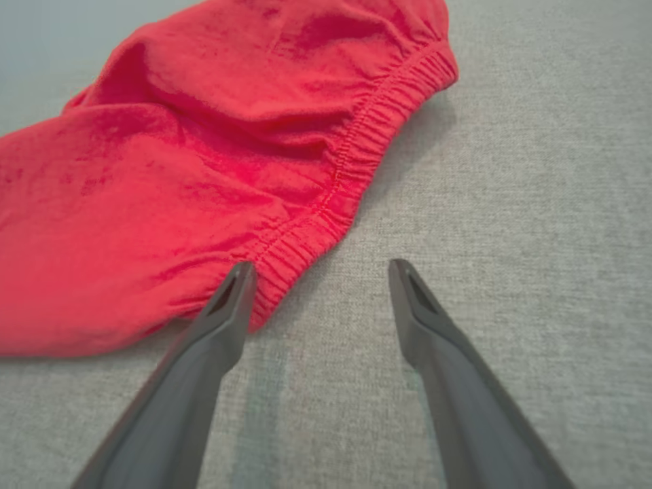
Estimate the true distance between the point at (200,26) and the elastic waistband at (350,177).
Answer: 9.0 cm.
Find the real distance, not the image one, between the point at (636,109) and the point at (502,295).
Answer: 11.9 cm.
Is the elastic waistband at (350,177) less than 20 cm from the camera?
Answer: Yes.
Which object lies further away from the lens, the point at (453,238) or the point at (636,109)?
Answer: The point at (636,109).
